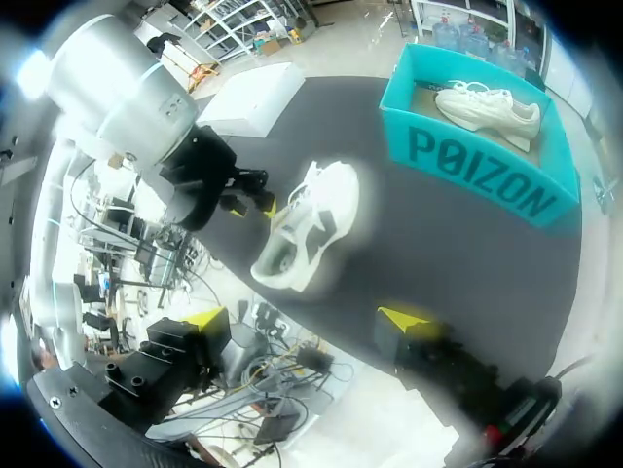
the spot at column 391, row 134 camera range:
31.6 cm.
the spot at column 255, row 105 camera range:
51.5 cm.
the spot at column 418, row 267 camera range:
33.8 cm.
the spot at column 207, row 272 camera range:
166.4 cm.
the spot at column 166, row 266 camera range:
173.3 cm.
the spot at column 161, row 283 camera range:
173.1 cm.
